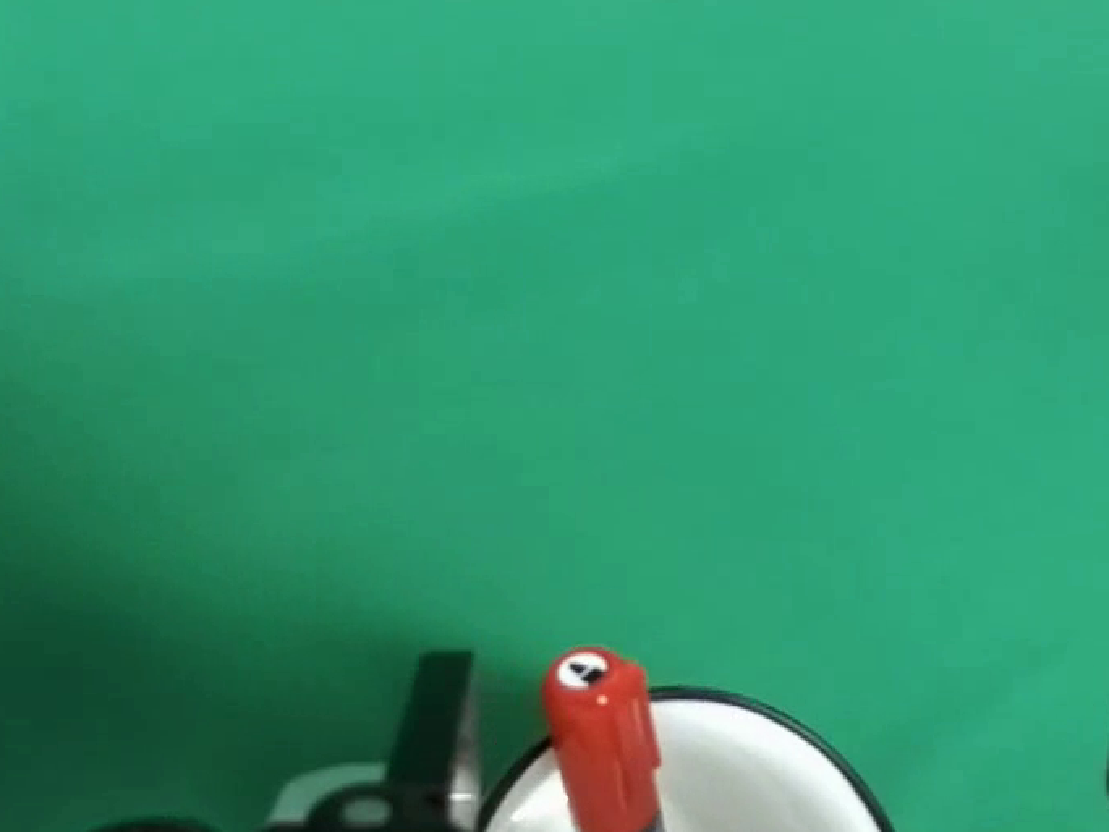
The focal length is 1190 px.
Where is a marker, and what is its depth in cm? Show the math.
Pixel: (607, 763)
Edge pixels: (570, 805), (657, 788)
Size in pixels = √((657 − 570)² + (805 − 788)²) = 89 px
Real size ≈ 1.7 cm
Distance from the camera = focal length × real size ÷ size in pixels = 1190 × 1.7 ÷ 89 = 22.7 cm
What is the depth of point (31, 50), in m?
0.33
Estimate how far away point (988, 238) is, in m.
0.40
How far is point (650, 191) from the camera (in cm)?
37.3
